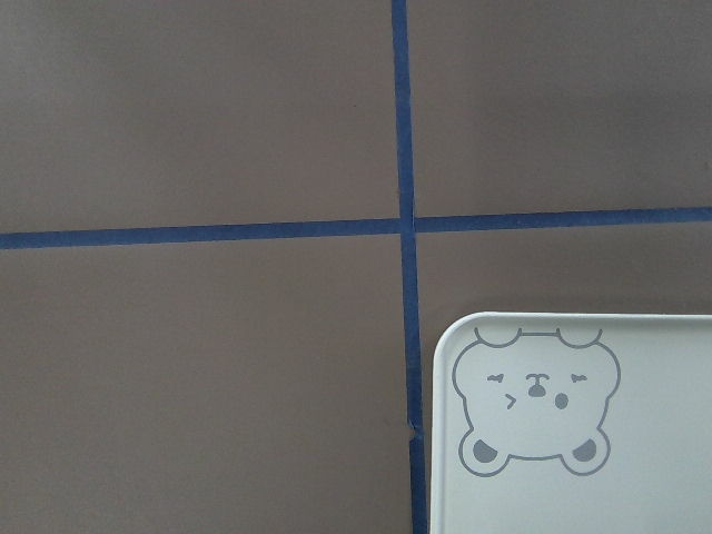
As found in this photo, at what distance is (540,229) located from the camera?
344 mm

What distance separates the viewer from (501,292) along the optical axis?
0.343 metres

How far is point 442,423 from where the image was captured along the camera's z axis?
1.111 feet

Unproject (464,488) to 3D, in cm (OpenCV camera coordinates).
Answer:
(7.1, 14.4, 34.1)

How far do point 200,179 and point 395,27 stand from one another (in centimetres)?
16.1

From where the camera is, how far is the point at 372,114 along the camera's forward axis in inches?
13.31

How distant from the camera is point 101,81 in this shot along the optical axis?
0.330m

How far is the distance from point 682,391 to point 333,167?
27.9 centimetres

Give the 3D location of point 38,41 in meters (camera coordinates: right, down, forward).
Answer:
(-0.203, -0.146, 0.328)

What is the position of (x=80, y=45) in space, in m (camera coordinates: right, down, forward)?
(-0.176, -0.144, 0.329)

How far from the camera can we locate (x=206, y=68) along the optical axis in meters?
0.333

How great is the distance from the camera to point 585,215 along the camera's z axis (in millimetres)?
346

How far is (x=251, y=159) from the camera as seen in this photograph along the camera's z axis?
0.335 m

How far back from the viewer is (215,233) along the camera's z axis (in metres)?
0.335

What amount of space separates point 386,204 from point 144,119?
16.5 cm

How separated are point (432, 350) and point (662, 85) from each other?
9.31 inches

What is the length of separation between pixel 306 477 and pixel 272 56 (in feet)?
0.903

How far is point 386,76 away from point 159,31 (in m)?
0.148
